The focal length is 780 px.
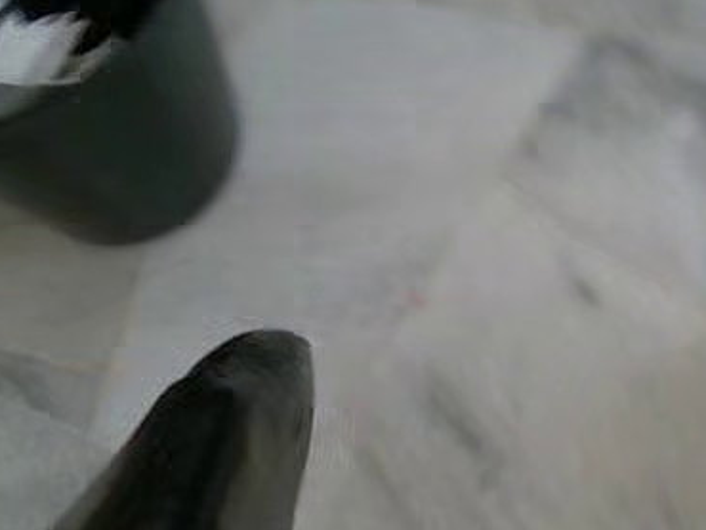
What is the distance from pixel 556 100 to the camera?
77.0 cm

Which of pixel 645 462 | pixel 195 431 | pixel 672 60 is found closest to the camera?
pixel 195 431

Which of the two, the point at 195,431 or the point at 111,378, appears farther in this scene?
the point at 111,378

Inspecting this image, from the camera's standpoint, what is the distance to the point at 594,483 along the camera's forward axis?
0.66 m

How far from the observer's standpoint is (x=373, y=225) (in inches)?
29.31

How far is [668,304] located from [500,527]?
0.26 meters

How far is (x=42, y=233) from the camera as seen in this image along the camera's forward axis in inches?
31.09

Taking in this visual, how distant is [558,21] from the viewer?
2.617 feet

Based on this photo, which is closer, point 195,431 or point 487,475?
point 195,431

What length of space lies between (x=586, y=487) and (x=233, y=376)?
654mm

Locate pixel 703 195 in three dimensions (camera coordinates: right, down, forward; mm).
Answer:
(342, -69, 737)

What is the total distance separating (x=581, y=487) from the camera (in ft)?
2.18

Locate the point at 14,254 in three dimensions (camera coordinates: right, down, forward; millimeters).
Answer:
(-330, -9, 786)

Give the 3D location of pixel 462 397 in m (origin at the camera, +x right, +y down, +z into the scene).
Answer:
(0.099, 0.120, 0.691)

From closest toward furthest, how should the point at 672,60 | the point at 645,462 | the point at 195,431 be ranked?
the point at 195,431 → the point at 645,462 → the point at 672,60

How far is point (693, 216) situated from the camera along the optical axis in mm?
731

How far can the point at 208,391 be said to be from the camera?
0.07 meters

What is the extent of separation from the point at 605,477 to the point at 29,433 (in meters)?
0.52

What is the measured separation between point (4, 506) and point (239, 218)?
0.34m

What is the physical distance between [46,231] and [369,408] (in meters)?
0.37

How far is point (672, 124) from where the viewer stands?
2.487ft

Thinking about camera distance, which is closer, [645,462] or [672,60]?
[645,462]

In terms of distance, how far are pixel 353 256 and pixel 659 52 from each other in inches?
14.94
